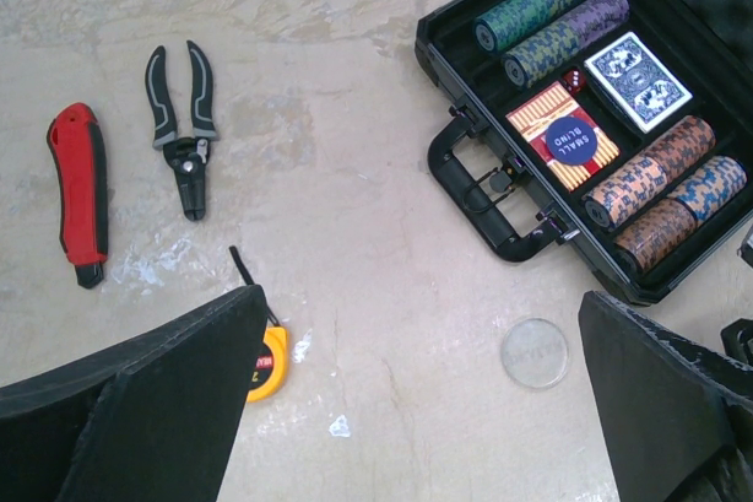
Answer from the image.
[INFO] lens-to-red-handled knife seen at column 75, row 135 distance: 0.451 m
[INFO] gap fingertips the yellow tape measure: 0.312 m
[INFO] TCP lateral offset to the red-handled knife: Left by 0.314 m
